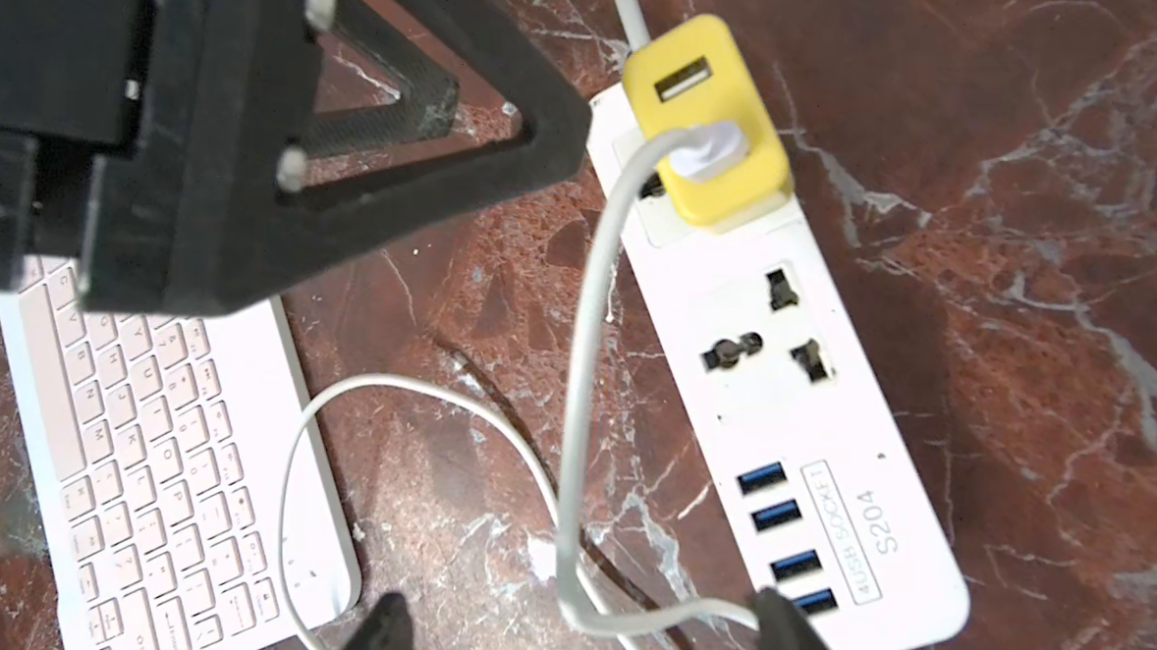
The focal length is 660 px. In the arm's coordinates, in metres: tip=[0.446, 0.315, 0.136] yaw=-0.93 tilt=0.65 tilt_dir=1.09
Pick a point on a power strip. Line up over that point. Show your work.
Power strip: pixel (800, 384)
Where the gripper would land: (703, 460)
Gap right in the image ~ 0.031 m
Gap up in the image ~ 0.026 m
Image right, in the arm's axes = (cos(yaw), sin(yaw)) = (cos(-0.93), sin(-0.93)) = (0.598, -0.802)
Image up, in the arm's axes = (-sin(yaw), cos(yaw)) = (0.802, 0.598)
Move = gap right * image right + gap up * image up = 0.031 * (0.598, -0.802) + 0.026 * (0.802, 0.598) = (0.039, -0.009) m
New position = tip + move = (0.446, 0.315) + (0.039, -0.009) = (0.485, 0.306) m
Distance to move = sqrt(0.039**2 + (-0.009)**2) = 0.040 m
Lined up before moving (within 0.02 m)? 0.040 >= 0.02, so no
